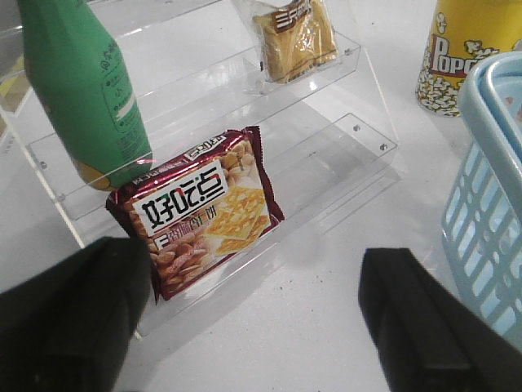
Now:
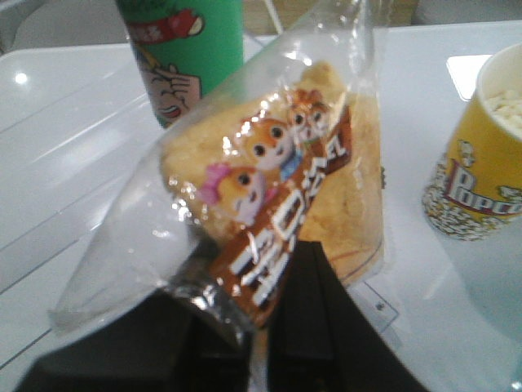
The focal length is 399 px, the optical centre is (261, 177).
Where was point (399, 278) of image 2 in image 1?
[395, 138]
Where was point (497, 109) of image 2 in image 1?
out of view
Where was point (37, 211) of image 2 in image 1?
hidden
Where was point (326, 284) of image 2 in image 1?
on the gripper
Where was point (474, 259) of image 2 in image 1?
[455, 128]
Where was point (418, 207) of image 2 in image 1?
[412, 97]
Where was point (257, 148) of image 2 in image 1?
out of view
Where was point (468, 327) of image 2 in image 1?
[449, 165]
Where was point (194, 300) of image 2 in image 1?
out of view
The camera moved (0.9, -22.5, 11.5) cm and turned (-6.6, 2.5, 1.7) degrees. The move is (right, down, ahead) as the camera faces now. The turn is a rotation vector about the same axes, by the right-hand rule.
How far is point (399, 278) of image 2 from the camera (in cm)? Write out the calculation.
In image 1: (395, 138)
Lens distortion: small
With the camera's turn undone = (395, 138) rotated by (6.6, -2.5, -1.7) degrees = (376, 88)
Parallax in y = 88 - 278 = -190 px
Pixels from centre = 88 - 177 = -89 px
Depth = (focal length * move down - pixels from centre * move ahead) / parallax = (399 * (-22.5) - (-89) * 11.5) / (-190) = (-8977.5 - (-1023.5)) / (-190) = -7954 / (-190) = 41.9 cm
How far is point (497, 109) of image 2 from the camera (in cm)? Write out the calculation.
In image 1: out of view, so can't triangulate
Depth: about 36.2 cm
